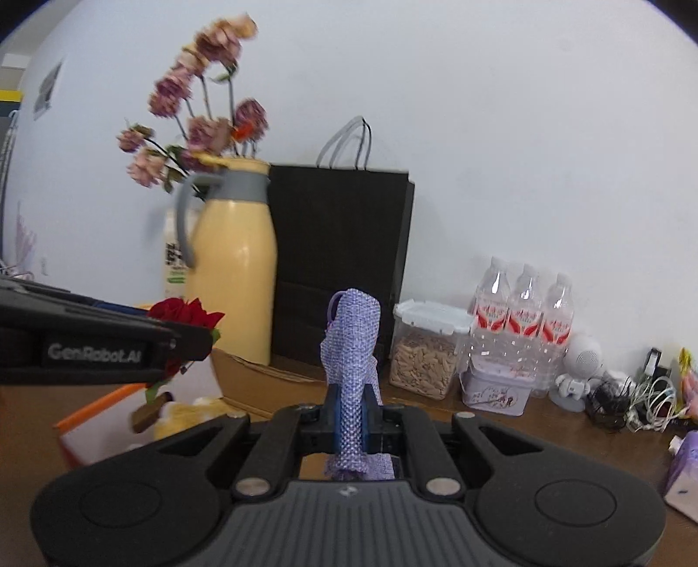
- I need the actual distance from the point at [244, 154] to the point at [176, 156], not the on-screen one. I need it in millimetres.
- 180 millimetres
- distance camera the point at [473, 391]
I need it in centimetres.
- 46.4 centimetres
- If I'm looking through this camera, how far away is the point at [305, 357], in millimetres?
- 560 millimetres
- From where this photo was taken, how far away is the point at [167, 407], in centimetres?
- 24.4 centimetres
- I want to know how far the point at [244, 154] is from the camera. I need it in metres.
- 0.478 metres
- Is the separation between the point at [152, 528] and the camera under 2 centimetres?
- No
